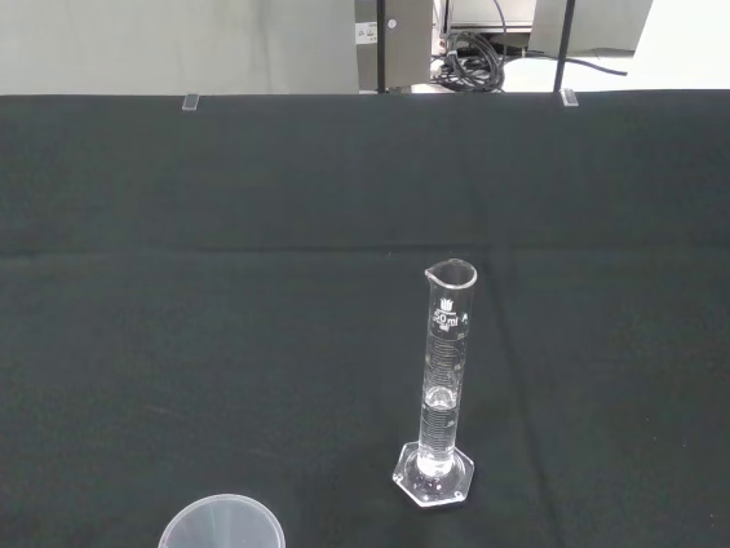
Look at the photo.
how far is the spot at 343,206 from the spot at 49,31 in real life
114.7 cm
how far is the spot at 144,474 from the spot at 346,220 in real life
35.6 cm
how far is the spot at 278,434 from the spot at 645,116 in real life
67.1 cm
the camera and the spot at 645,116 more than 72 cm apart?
yes
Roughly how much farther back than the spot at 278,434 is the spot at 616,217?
22.9 cm
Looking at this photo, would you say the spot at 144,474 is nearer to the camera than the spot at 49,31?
yes
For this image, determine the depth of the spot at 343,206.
86.2 cm
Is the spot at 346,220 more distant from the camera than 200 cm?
no
